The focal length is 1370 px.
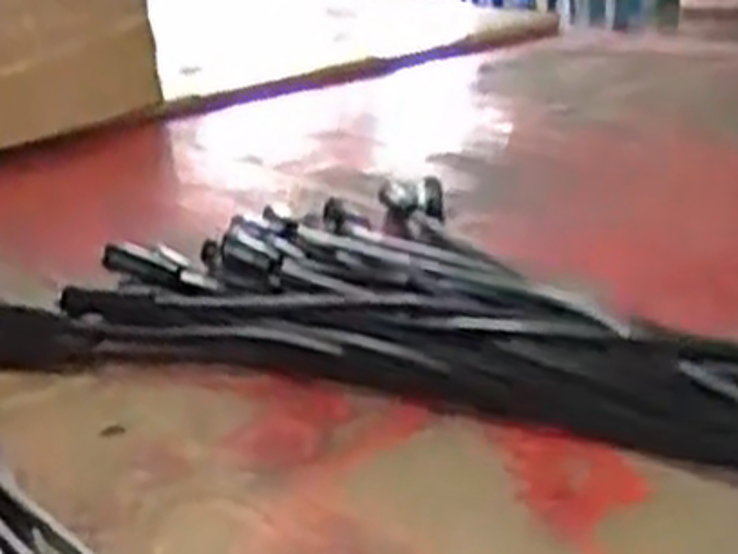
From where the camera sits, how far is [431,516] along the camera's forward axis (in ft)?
2.201

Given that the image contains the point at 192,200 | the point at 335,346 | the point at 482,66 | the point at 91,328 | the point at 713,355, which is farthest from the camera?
the point at 482,66

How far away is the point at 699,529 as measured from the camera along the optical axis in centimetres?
62.1

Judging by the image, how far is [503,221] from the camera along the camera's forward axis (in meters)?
1.118

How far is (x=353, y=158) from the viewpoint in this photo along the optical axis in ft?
4.800

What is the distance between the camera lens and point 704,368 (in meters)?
0.710

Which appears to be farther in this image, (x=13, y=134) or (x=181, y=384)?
(x=13, y=134)

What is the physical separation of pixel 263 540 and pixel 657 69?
42.66 inches

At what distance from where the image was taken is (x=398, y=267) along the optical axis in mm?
966

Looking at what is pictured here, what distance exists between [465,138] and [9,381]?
1024 millimetres

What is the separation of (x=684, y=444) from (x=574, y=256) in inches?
14.34

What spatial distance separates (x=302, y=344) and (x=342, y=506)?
18.2 centimetres

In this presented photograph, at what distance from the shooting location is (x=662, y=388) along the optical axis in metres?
0.715

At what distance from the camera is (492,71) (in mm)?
1957

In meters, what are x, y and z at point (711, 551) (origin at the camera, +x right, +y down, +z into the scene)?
(0.151, 0.121, 0.606)

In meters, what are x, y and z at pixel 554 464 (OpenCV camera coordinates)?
(0.094, 0.095, 0.698)

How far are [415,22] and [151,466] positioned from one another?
178.2 centimetres

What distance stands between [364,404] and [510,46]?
1202 mm

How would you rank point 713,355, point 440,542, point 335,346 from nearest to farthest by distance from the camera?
point 440,542, point 713,355, point 335,346

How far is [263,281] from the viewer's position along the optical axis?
96.7cm

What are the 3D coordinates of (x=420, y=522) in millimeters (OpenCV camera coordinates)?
(25, 119, 666)

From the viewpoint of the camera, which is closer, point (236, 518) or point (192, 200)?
point (236, 518)

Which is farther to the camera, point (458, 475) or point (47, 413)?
point (47, 413)
